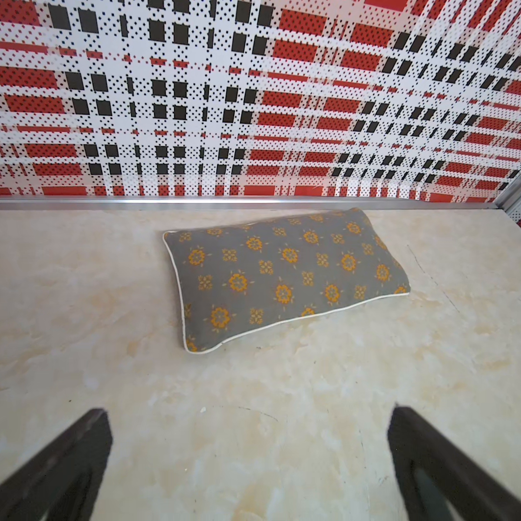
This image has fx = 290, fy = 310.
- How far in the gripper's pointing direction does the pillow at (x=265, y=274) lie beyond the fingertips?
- 27.8 centimeters.
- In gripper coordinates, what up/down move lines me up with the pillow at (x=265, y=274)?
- Move the gripper 10.7 centimeters down.
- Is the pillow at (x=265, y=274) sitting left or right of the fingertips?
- I'd say right.
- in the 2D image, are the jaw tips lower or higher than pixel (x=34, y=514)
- The jaw tips are higher in the 2D image.
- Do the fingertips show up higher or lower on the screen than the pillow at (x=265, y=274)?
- The fingertips are lower in the picture.
